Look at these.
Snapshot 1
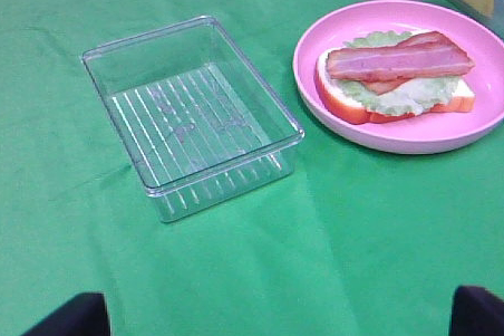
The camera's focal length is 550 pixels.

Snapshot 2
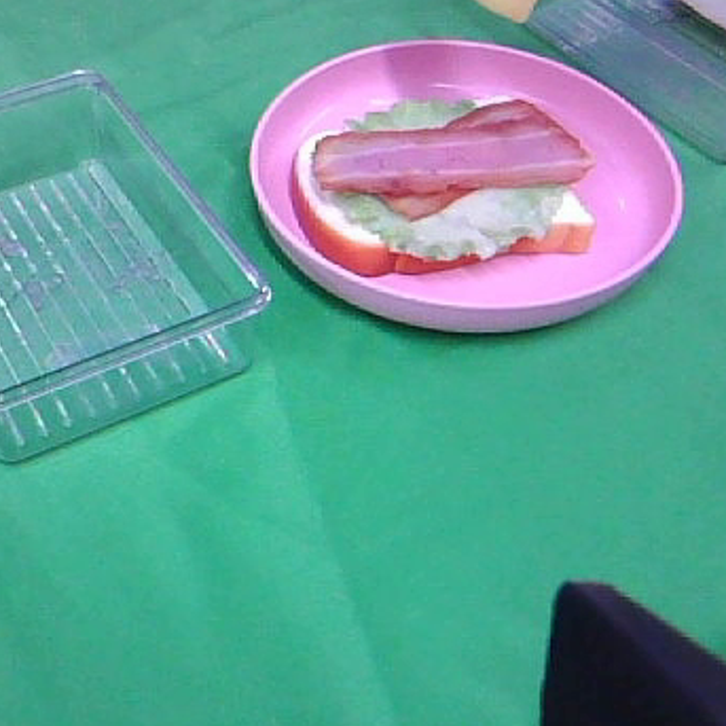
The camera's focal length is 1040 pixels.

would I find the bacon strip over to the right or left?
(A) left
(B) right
B
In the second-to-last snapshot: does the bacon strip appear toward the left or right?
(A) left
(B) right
B
